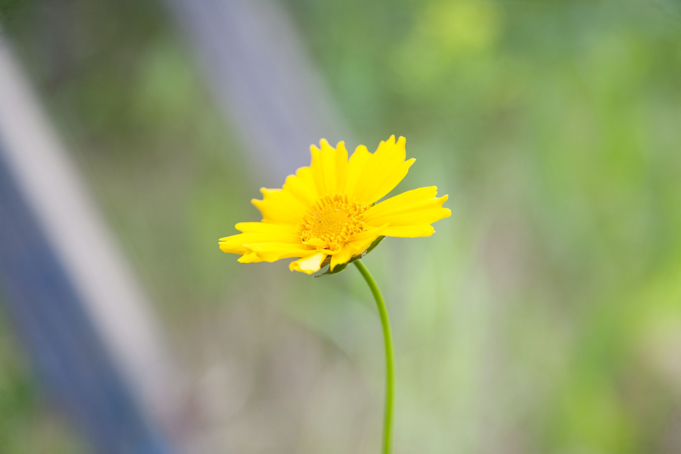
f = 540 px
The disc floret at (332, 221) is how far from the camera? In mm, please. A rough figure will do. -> The camera sees the disc floret at (332, 221) at a depth of 108 millimetres.
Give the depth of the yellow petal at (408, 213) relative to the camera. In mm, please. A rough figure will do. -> The yellow petal at (408, 213) appears at a camera distance of 105 millimetres.
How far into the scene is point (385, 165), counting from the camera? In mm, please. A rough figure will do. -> The picture puts point (385, 165) at a depth of 111 millimetres.
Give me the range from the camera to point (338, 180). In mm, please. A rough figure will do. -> The camera sees point (338, 180) at a depth of 117 millimetres.
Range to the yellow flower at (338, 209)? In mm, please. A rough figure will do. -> Relative to the camera, the yellow flower at (338, 209) sits at a depth of 112 millimetres.
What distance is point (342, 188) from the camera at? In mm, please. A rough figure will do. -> Point (342, 188) appears at a camera distance of 117 millimetres.
